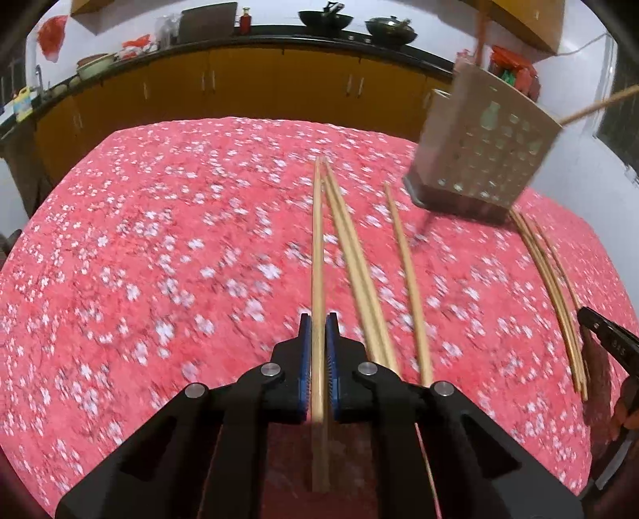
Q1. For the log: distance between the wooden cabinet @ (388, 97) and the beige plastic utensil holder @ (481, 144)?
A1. They're about 122.7 centimetres apart.

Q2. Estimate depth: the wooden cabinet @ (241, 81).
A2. It's 97.3 centimetres away.

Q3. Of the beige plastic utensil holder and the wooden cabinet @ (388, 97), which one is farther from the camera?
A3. the wooden cabinet

